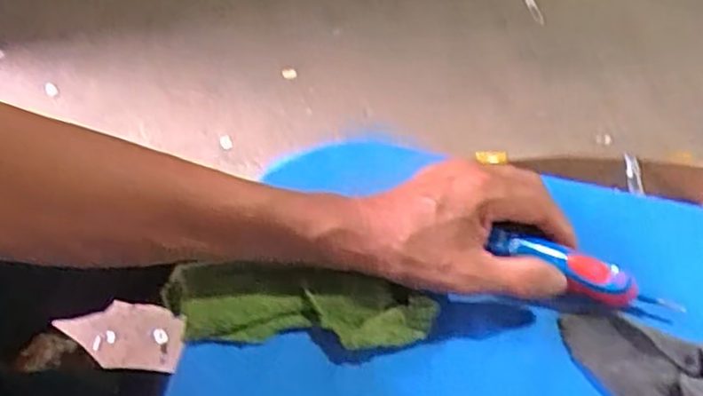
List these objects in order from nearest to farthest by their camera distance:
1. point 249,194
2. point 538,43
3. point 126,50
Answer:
point 249,194
point 126,50
point 538,43

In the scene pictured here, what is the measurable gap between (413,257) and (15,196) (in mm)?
222

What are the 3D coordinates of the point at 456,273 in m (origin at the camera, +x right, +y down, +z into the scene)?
(0.063, 0.045, 0.425)

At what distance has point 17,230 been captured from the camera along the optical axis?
1.236ft

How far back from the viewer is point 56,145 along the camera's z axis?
382 millimetres

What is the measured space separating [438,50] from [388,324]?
1.217m

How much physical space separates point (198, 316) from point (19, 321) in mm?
563

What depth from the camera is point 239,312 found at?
1.457ft

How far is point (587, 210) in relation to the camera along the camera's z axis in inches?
19.43

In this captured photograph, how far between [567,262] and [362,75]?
118.7 cm

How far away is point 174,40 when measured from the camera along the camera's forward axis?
151.0 centimetres

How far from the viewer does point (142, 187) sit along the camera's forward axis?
0.398 metres

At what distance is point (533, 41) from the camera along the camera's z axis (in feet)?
5.074

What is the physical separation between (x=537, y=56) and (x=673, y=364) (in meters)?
1.177

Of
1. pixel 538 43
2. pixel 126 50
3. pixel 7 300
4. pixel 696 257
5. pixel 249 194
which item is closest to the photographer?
pixel 249 194

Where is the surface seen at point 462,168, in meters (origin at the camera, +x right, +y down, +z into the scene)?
(0.069, -0.019, 0.440)

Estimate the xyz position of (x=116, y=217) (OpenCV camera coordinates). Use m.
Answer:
(-0.129, 0.011, 0.389)

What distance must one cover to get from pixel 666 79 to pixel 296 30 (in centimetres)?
80.7

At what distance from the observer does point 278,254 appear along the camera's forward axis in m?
0.424

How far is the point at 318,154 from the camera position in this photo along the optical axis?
1.728ft

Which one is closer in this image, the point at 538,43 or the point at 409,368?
the point at 409,368

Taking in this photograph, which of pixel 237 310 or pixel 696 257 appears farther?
pixel 696 257
